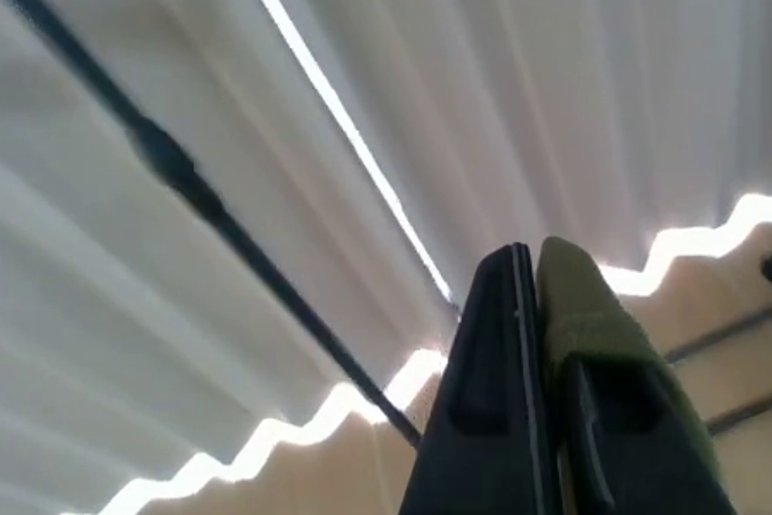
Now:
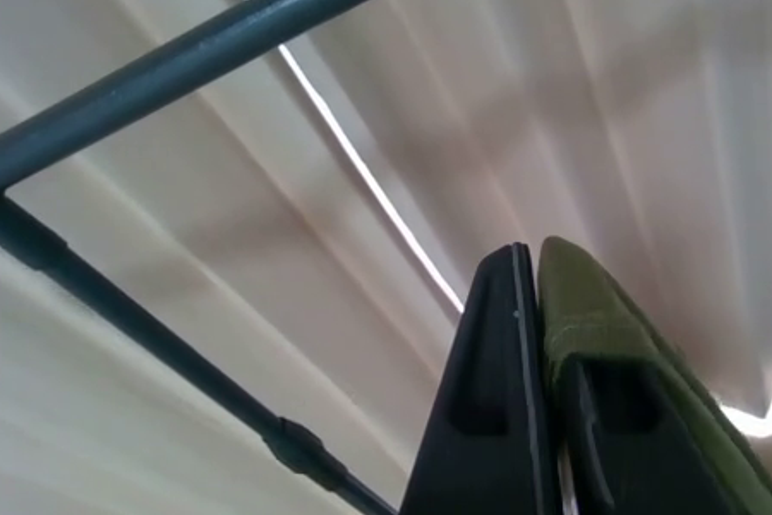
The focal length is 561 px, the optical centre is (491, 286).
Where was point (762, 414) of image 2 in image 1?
[641, 268]
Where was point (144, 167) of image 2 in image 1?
out of view
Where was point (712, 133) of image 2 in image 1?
out of view
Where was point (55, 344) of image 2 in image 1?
out of view
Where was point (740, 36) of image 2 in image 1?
out of view
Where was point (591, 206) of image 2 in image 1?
[461, 8]
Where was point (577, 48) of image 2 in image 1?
out of view
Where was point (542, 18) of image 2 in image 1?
out of view
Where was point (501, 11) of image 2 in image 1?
out of view
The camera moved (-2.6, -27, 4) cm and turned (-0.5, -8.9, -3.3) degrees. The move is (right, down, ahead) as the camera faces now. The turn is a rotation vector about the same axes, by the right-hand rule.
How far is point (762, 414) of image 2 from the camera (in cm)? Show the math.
Same point in image 1: (641, 268)
Lens distortion: small
Corrected for the turn = (641, 268) rotated by (0.5, 8.9, 3.3) degrees = (740, 274)
Shift in y = 274 - 414 = -140 px
Pixels from centre = 274 - 286 = -12 px
Depth = (focal length * move down - pixels from centre * move ahead) / shift = (561 * (-27) - (-12) * 4) / (-140) = (-15147 - (-48)) / (-140) = -15099 / (-140) = 107.8 cm
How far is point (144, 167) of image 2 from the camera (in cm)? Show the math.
Same point in image 1: out of view, so can't triangulate
Depth: about 54.9 cm
